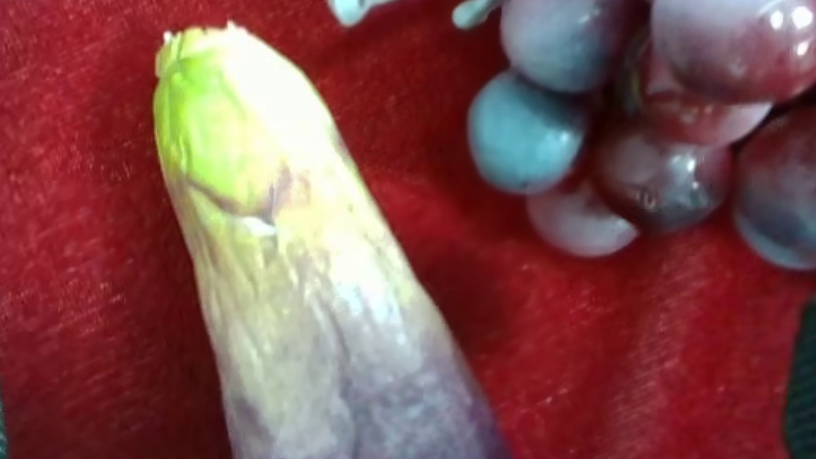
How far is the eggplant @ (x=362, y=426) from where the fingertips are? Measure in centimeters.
Around 0.8 centimeters, I'd say.
